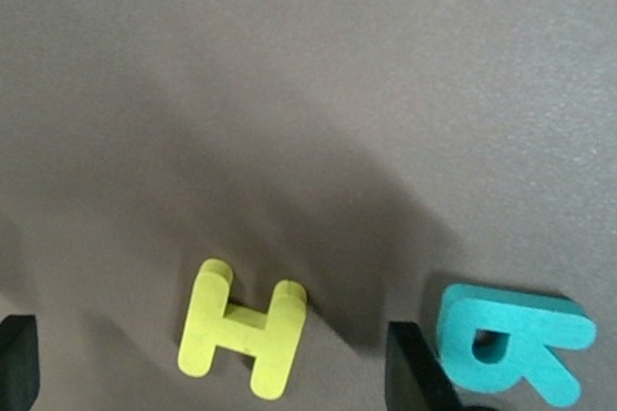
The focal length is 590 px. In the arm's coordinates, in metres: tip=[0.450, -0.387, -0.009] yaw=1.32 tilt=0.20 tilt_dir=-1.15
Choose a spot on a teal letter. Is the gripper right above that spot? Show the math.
Teal letter: at (532, 324)
Spot straight below the gripper: (213, 349)
Error right in the picture ≈ 0.080 m
Error up in the picture ≈ 0.017 m
Picture right, in the arm's axes = (cos(yaw), sin(yaw)) = (cos(1.32), sin(1.32)) = (0.248, 0.969)
Picture up, in the arm's axes = (-sin(yaw), cos(yaw)) = (-0.969, 0.248)
Move = error right × picture right + error up × picture up = 0.080 × (0.248, 0.969) + 0.017 × (-0.969, 0.248) = (0.003, 0.082) m
New position = tip + move = (0.450, -0.387) + (0.003, 0.082) = (0.453, -0.305) m
Distance to move = √(0.003² + 0.082²) = 0.082 m
Lined up (within 0.02 m)? 0.082 ≥ 0.02, so no
